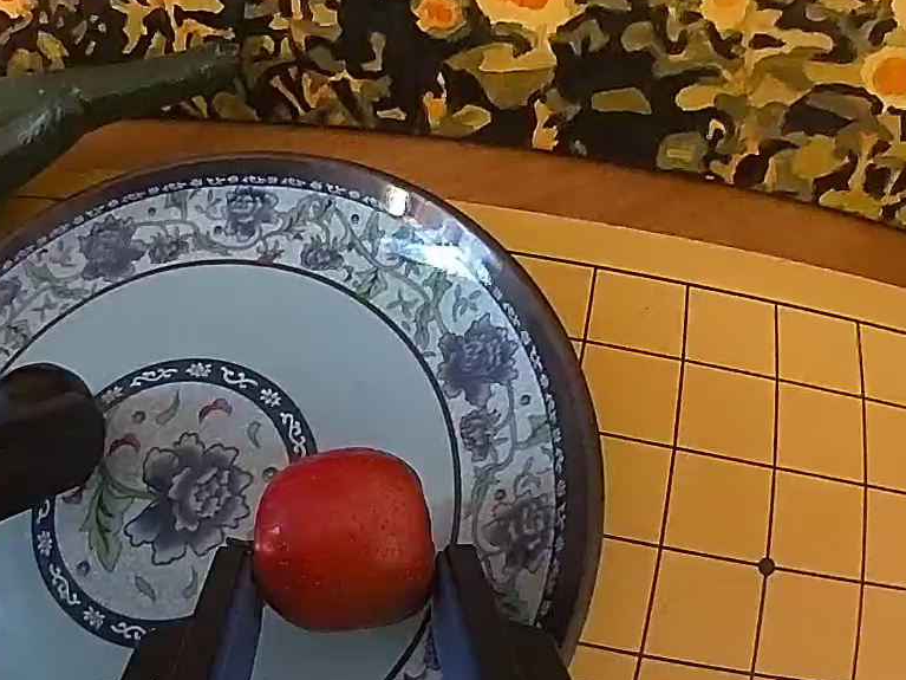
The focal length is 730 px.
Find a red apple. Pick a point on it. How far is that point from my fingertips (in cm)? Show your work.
Where the fingertips would meet: pixel (356, 578), depth: about 12.9 cm
Red apple: pixel (345, 533), depth: about 10.2 cm
Forward = object depth - fingertip depth = 10.2 - 12.9 = -2.7 cm
Right of the fingertips: about -0.2 cm
Down from the fingertips: about -1.4 cm
Distance = sqrt(forward^2 + right^2 + down^2) = sqrt((-2.7)^2 + (-0.2)^2 + (-1.4)^2) = 3.0 cm
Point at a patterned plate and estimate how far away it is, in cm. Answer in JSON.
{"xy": [253, 315], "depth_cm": 17.1}
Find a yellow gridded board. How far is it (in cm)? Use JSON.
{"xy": [830, 506], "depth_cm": 12.8}
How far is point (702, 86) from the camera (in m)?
0.16
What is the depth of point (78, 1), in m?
0.20
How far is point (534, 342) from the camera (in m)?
0.14
